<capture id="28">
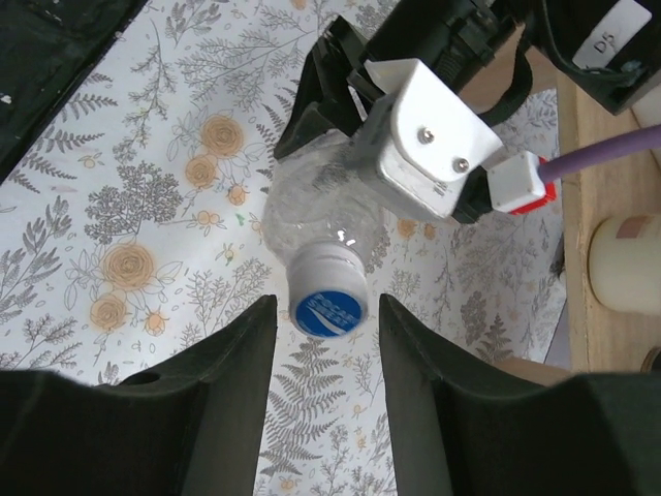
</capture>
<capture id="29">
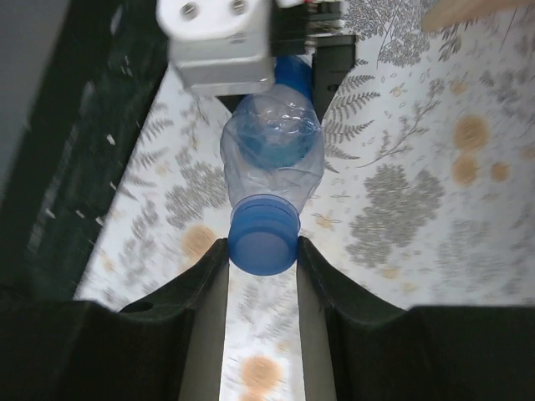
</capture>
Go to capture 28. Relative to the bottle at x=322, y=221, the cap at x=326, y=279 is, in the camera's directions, 0.2 cm right, 2.2 cm down and 2.5 cm back.
